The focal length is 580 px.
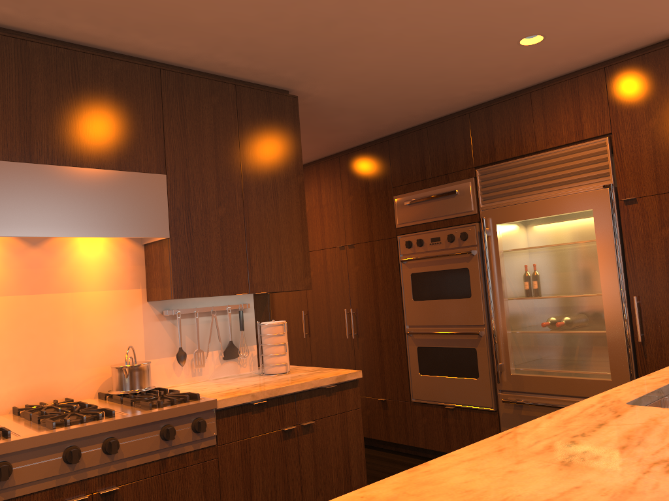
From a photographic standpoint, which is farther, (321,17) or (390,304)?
(390,304)

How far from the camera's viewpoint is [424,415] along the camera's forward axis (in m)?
4.43

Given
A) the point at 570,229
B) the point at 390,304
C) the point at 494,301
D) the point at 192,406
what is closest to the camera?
the point at 192,406

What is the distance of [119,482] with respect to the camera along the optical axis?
2.25m

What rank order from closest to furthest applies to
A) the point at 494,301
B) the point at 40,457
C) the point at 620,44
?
the point at 40,457
the point at 620,44
the point at 494,301

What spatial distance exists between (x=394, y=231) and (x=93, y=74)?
261 centimetres

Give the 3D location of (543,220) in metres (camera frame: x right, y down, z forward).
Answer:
(1.33, -0.19, 3.70)

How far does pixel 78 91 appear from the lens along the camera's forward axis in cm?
265

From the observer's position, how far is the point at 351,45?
2956mm

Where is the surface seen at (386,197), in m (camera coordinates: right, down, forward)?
(0.42, -0.43, 4.71)

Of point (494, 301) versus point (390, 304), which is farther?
point (390, 304)

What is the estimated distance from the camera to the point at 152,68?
2901 millimetres

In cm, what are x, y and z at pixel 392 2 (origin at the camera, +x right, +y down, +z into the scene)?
(26, -109, 254)

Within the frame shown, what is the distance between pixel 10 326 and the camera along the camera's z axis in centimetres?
263

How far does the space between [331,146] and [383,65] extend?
1.74 metres

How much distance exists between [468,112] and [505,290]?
1.29 m

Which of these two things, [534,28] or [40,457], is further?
[534,28]

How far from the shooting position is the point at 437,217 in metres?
4.32

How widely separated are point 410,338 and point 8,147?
10.1 feet

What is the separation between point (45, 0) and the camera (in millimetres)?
2307

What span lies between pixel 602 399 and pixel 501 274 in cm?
198

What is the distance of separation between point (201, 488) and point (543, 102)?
299 cm

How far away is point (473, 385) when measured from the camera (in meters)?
4.09
